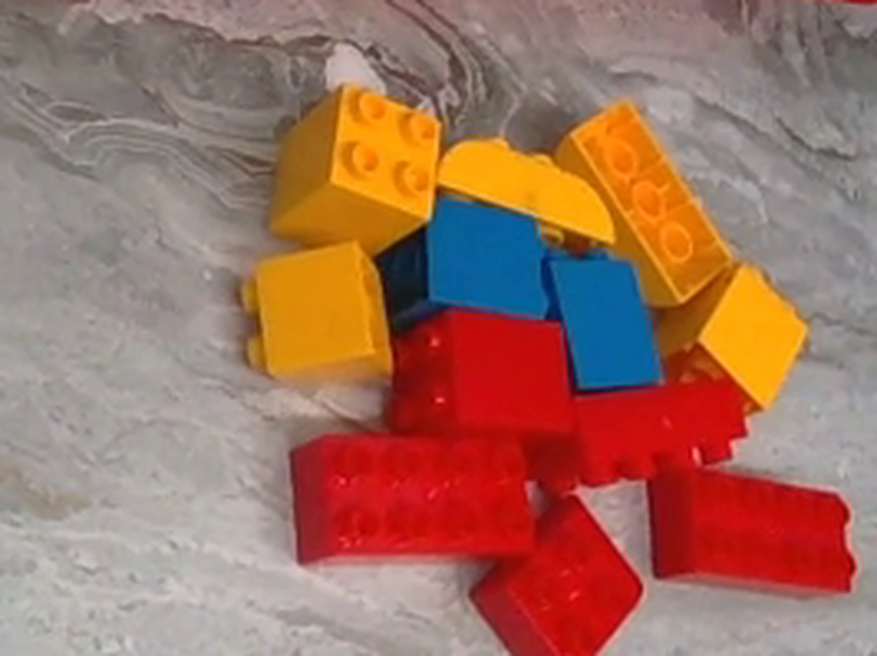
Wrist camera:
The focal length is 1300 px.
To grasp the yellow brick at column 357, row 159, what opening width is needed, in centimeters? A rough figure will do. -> 5 cm.
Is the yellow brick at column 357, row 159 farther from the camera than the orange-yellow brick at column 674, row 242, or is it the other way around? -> The orange-yellow brick.
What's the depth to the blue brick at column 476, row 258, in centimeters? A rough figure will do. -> 36 cm.
